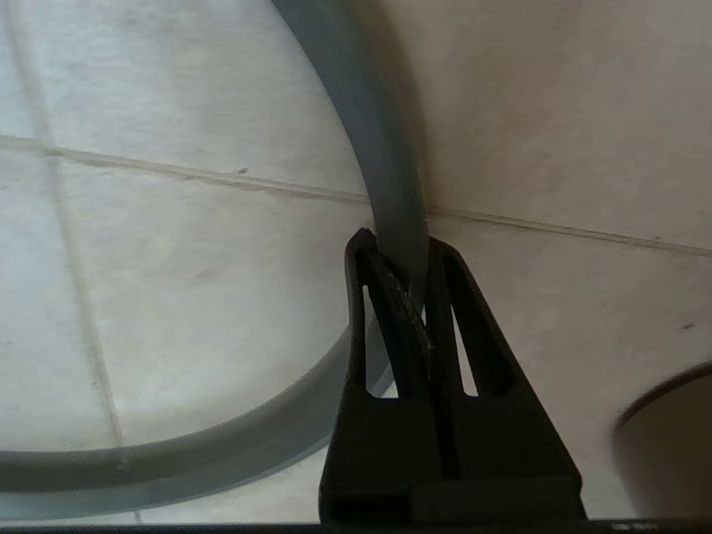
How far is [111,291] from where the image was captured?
0.454 ft

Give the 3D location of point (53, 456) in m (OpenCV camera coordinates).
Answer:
(-0.123, 0.077, 0.196)

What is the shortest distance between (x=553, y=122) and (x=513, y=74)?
16 millimetres

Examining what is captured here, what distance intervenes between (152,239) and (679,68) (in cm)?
13.3

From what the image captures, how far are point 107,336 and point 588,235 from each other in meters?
0.150

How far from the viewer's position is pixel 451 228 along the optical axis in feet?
0.429

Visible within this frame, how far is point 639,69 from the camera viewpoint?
0.099 m

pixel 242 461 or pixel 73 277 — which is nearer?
pixel 73 277

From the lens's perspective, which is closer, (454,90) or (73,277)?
(454,90)

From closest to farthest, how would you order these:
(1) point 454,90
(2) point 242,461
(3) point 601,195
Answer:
(1) point 454,90 < (3) point 601,195 < (2) point 242,461

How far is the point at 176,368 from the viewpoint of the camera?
0.166m

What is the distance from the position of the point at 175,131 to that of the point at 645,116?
109 mm

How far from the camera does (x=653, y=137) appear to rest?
11.2 centimetres

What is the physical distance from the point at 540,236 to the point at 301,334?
8.1 centimetres

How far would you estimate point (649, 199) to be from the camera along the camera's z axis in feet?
0.412

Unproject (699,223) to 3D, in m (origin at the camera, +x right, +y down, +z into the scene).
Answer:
(0.101, -0.013, 0.134)

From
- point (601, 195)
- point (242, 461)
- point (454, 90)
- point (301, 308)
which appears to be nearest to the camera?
point (454, 90)

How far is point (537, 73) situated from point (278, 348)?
114mm

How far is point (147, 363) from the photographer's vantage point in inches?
6.43

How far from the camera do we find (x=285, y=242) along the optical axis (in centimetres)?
13.3

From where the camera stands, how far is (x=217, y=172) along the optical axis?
11.8 centimetres

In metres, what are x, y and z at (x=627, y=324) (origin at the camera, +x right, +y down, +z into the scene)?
(0.098, 0.021, 0.166)

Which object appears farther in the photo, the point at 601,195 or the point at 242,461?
the point at 242,461
